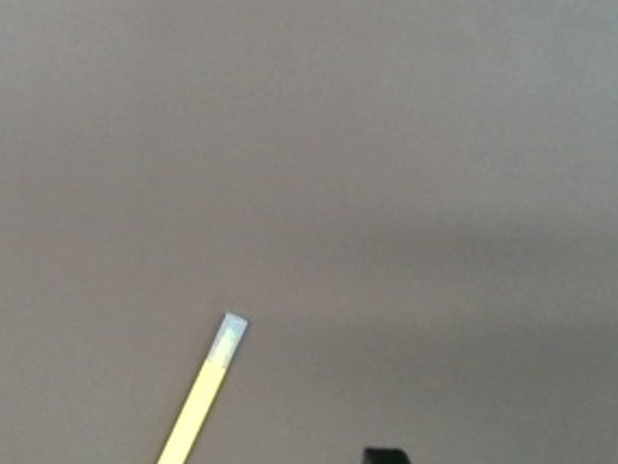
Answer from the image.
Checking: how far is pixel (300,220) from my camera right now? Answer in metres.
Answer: ~0.557 metres.
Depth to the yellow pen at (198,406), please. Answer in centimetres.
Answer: ~57.1 centimetres.
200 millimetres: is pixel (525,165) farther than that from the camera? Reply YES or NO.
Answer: YES.
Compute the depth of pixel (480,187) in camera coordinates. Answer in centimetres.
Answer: ~57.1 centimetres.
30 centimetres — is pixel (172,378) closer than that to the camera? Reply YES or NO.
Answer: NO.
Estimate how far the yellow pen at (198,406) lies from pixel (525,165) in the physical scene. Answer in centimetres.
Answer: ~26.8 centimetres.
